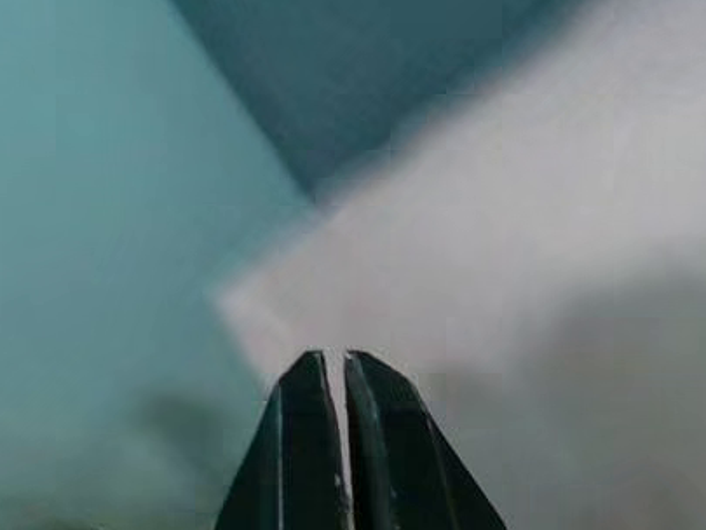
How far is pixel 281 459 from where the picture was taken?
8.0 centimetres

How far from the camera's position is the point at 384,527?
0.252 ft

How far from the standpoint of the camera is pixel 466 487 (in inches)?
3.17

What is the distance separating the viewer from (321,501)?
0.248 feet

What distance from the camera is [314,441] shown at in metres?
0.083
